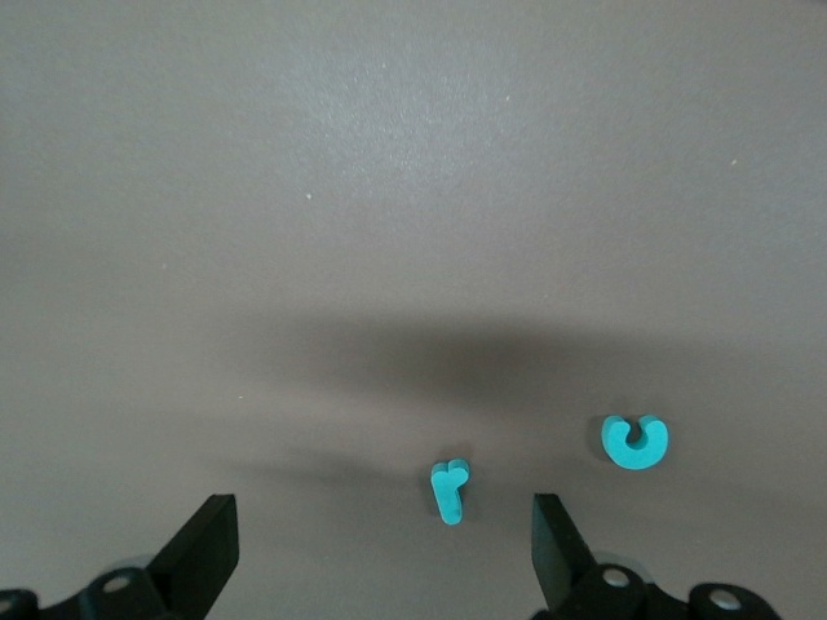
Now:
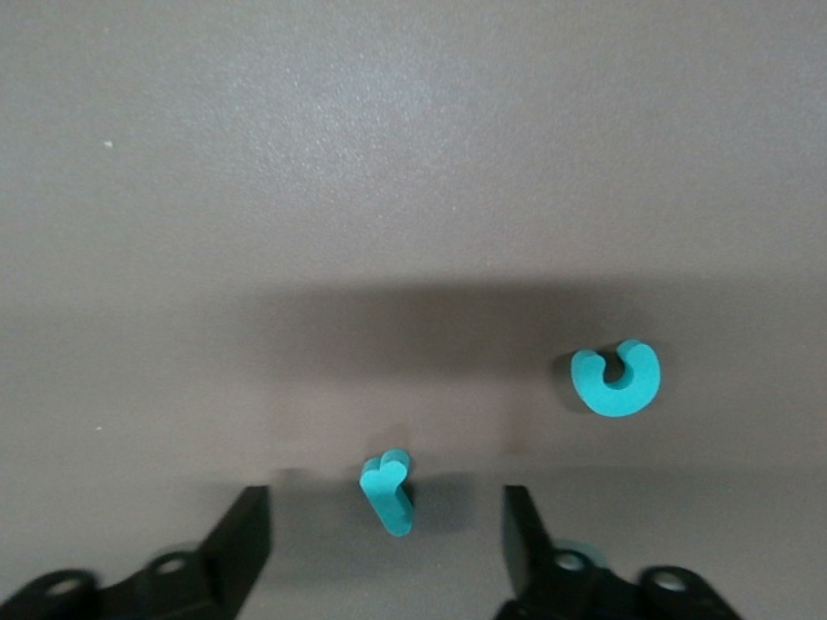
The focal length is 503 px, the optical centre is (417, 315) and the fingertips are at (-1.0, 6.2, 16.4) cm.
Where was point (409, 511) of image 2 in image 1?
[460, 507]
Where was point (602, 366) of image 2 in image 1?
[626, 430]
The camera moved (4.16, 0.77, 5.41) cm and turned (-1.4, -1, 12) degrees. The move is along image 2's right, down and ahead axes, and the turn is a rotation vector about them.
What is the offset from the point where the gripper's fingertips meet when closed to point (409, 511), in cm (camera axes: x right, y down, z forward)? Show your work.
In image 1: (460, 507)
Lens distortion: small
Corrected for the turn = (460, 507) rotated by (1.4, 1, -12) degrees = (506, 480)
Parallax in x = 506 - 409 = 97 px
Pixels from centre = 506 - 417 = 89 px
Depth = (focal length * move right - pixels from centre * move ahead) / parallax = (503 * 4.16 - 89 * 5.41) / 97 = (2092.48 - 481.49) / 97 = 1610.99 / 97 = 16.6 cm
Right of the camera = (x - centre x) * depth / focal length = (409 - 417) * 16.6 / 503 = -0.3 cm
Down from the camera = (y - centre y) * depth / focal length = (511 - 315) * 16.6 / 503 = 6.5 cm
Offset = (right, down, depth) - fingertips = (-0.3, 6.5, 16.6) - (-1.0, 6.2, 16.4) = (0.7, 0.3, 0.2) cm
Is that point where the fingertips would close? yes
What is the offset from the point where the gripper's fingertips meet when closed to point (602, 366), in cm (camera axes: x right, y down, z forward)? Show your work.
In image 1: (626, 430)
Lens distortion: small
Corrected for the turn = (626, 430) rotated by (1.4, 1, -12) degrees = (654, 371)
Parallax in x = 654 - 602 = 52 px
Pixels from centre = 654 - 417 = 237 px
Depth = (focal length * move right - pixels from centre * move ahead) / parallax = (503 * 4.16 - 237 * 5.41) / 52 = (2092.48 - 1282.17) / 52 = 810.31 / 52 = 15.6 cm
Right of the camera = (x - centre x) * depth / focal length = (602 - 417) * 15.6 / 503 = 5.7 cm
Down from the camera = (y - centre y) * depth / focal length = (366 - 315) * 15.6 / 503 = 1.6 cm
Offset = (right, down, depth) - fingertips = (5.7, 1.6, 15.6) - (-1.0, 6.2, 16.4) = (6.7, -4.6, -0.8) cm
Is that point where the fingertips would close? no
